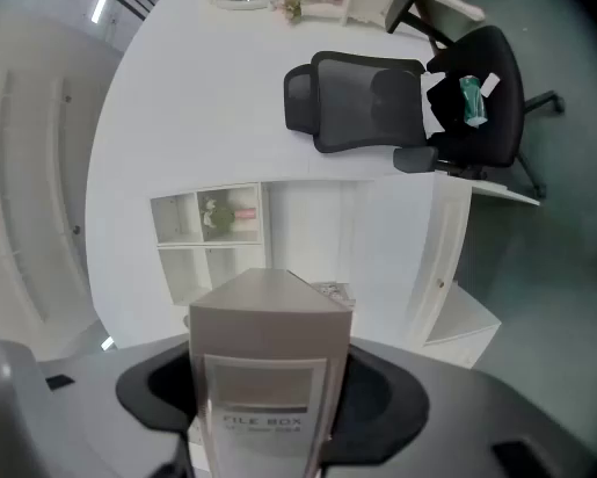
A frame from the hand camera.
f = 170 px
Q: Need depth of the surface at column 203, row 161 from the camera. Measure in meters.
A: 0.917 meters
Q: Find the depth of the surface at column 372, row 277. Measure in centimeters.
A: 80.3 centimeters
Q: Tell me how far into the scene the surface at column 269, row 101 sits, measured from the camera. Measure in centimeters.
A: 84.1 centimeters
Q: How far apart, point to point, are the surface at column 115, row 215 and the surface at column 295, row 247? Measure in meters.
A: 1.507 meters
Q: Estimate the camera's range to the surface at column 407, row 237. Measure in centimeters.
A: 54.6 centimeters
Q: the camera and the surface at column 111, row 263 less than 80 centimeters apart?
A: no
